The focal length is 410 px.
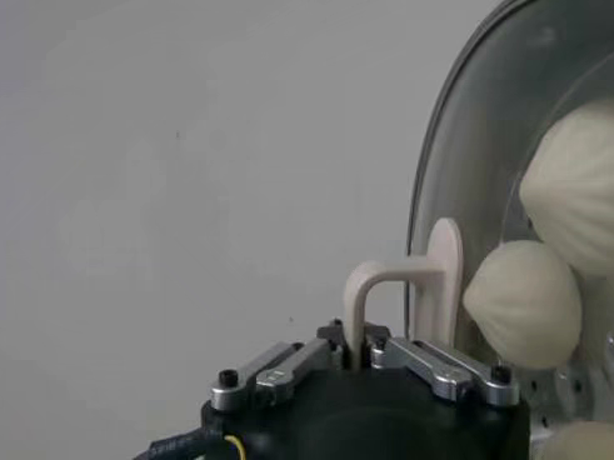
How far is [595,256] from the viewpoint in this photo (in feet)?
0.56

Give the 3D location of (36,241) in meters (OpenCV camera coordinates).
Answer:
(-0.325, 0.014, 0.510)

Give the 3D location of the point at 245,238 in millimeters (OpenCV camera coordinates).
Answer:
(-74, 10, 507)

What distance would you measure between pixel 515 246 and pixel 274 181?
1.023ft

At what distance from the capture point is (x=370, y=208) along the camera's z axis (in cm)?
50.4

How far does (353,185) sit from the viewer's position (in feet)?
1.64

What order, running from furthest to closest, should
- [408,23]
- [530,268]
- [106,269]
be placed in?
[106,269], [408,23], [530,268]

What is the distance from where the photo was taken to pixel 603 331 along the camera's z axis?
20.5cm

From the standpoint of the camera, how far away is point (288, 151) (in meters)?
0.49

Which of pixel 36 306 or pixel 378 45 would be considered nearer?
pixel 378 45

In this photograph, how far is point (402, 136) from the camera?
19.43 inches

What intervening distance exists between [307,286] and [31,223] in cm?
33.9

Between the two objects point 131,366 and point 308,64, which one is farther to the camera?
point 131,366

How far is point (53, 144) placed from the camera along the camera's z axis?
0.49 meters

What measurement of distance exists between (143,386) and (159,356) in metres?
0.05

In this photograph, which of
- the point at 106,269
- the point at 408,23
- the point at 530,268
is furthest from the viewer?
the point at 106,269

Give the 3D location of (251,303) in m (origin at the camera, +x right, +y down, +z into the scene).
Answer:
(-0.068, 0.091, 0.518)

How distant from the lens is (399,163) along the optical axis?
0.50 metres

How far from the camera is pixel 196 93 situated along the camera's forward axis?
1.587ft

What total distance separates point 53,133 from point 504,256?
19.73 inches

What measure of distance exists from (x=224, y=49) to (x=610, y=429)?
48.3 cm

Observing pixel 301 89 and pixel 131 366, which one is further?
pixel 131 366

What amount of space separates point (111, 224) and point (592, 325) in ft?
1.61
